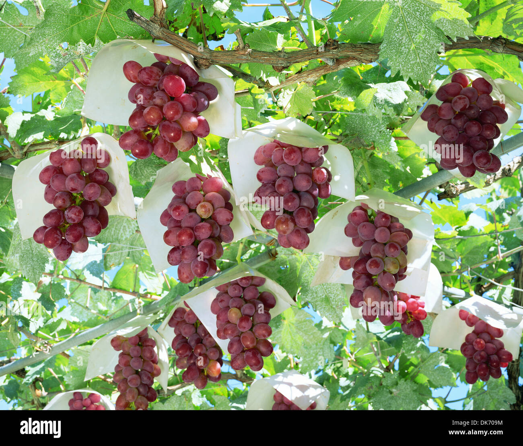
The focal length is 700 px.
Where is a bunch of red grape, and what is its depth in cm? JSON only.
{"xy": [75, 198], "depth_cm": 105.8}
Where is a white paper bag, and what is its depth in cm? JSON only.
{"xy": [118, 86], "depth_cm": 103.4}
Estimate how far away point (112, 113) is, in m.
1.038
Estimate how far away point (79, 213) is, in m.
1.029
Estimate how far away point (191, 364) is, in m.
1.377
